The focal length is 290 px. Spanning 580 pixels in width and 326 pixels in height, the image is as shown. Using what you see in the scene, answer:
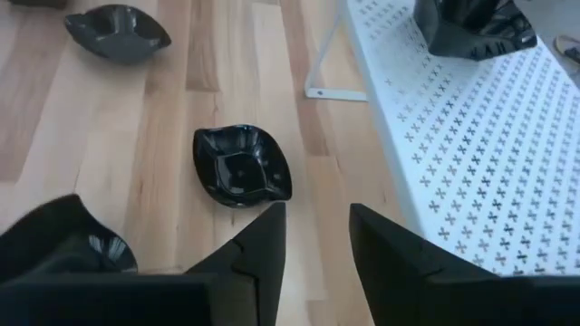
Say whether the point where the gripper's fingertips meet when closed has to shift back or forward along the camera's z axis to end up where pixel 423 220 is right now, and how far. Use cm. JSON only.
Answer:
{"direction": "forward", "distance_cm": 5.7}

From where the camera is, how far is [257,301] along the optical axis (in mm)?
61

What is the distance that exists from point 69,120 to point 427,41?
1.128 feet

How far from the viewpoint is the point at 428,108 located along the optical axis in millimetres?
213

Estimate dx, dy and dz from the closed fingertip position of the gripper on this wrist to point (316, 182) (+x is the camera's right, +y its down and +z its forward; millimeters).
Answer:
(19, 2, 213)

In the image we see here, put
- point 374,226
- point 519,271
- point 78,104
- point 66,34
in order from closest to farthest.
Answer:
point 374,226 < point 519,271 < point 78,104 < point 66,34

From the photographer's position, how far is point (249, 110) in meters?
0.348

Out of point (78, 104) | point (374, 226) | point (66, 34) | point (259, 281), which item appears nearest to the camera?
point (259, 281)

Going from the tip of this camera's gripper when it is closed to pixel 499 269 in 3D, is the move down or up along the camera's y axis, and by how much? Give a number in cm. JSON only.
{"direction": "down", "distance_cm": 4.0}

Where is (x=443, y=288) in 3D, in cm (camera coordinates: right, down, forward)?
(2.8, 2.2, 5.2)

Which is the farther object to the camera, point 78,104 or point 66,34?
point 66,34

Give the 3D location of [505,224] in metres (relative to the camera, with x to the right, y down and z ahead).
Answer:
(0.132, 0.037, 0.179)

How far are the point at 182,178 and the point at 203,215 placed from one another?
0.140 feet

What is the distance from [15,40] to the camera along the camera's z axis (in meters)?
0.318

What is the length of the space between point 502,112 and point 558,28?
3354 millimetres

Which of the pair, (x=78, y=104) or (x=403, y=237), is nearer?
(x=403, y=237)

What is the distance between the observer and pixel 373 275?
83mm

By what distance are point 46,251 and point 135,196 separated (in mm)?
74

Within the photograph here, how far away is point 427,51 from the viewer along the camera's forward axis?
0.816 feet

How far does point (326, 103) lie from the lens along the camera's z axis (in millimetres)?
382

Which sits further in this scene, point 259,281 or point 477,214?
point 477,214

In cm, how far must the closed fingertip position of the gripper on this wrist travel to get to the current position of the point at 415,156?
10.7

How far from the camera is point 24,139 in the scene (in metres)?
0.270

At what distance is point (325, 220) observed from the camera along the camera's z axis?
0.303 meters

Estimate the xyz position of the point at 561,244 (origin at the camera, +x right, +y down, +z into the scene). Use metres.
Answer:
(0.168, 0.050, 0.181)

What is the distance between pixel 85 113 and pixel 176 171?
0.112 meters

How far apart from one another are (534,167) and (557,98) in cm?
10.0
